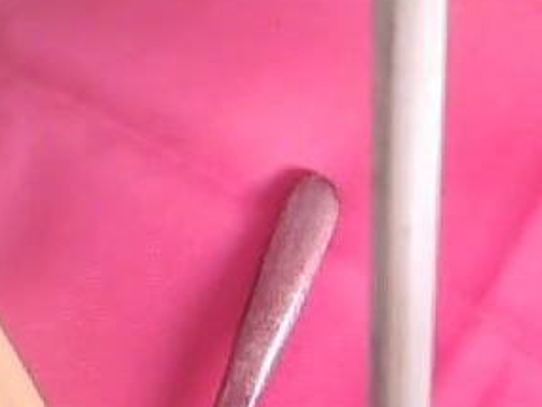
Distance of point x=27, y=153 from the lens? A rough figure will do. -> Approximately 27 centimetres.
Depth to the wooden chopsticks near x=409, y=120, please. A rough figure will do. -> Looks like 9 centimetres.
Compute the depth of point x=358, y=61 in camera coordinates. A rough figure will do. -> About 26 centimetres.
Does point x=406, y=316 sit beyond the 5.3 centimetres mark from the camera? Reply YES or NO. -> YES.
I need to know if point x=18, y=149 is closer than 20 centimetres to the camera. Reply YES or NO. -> NO.
